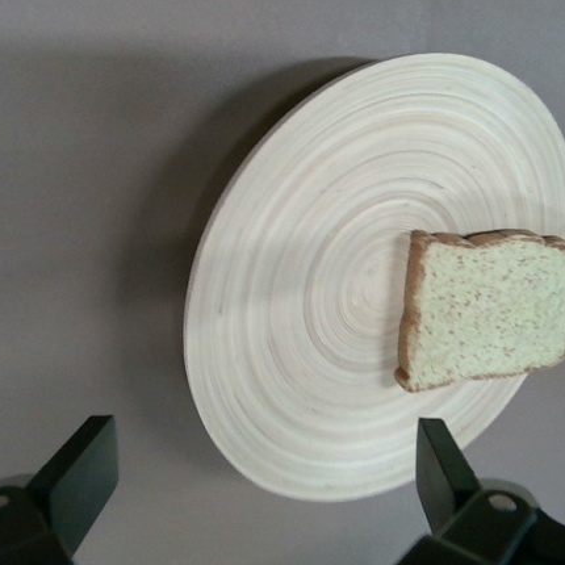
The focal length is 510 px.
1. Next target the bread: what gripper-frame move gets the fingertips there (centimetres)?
right: 15.4 cm, then up: 1.3 cm, then forward: 20.7 cm
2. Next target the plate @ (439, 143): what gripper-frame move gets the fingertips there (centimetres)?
right: 10.0 cm, then up: 11.9 cm, then forward: 17.1 cm
